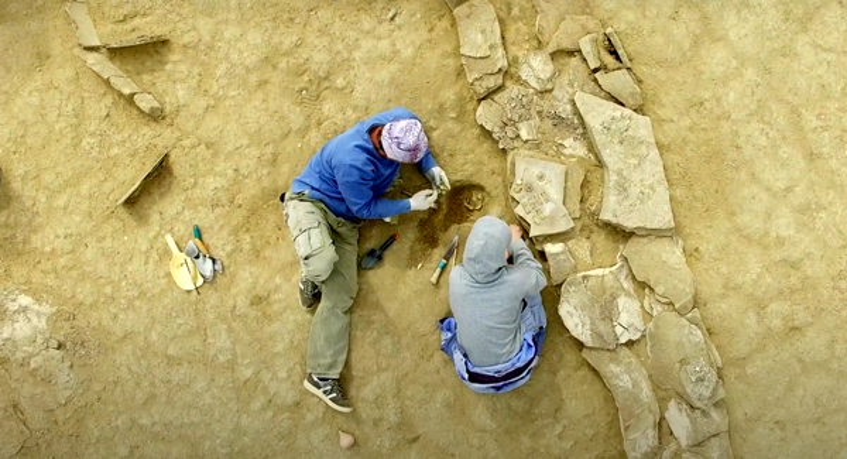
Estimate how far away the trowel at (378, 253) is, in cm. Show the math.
Edge pixels: (359, 264), (398, 235)
True size across the view ≈ 31.5 cm
Apparent size = √((398 − 359)² + (264 − 235)²) = 49 px
Focal length ≈ 630 px
Distance = focal length × true size ÷ apparent size = 630 × 31.5 ÷ 49 = 405.0 cm
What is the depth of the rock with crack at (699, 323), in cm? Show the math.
Edge pixels: (688, 312), (722, 365)
True size across the view ≈ 36.6 cm
Apparent size = √((722 − 688)² + (365 − 312)²) = 63 px
Distance = focal length × true size ÷ apparent size = 630 × 36.6 ÷ 63 = 366.0 cm
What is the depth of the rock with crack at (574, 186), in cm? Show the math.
Edge pixels: (575, 161), (574, 218)
True size across the view ≈ 35.2 cm
Apparent size = √((575 − 574)² + (218 − 161)²) = 57 px
Distance = focal length × true size ÷ apparent size = 630 × 35.2 ÷ 57 = 389.1 cm
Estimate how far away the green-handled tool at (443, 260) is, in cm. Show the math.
Edge pixels: (458, 236), (431, 284)
True size across the view ≈ 34.9 cm
Apparent size = √((458 − 431)² + (284 − 236)²) = 55 px
Distance = focal length × true size ÷ apparent size = 630 × 34.9 ÷ 55 = 399.8 cm
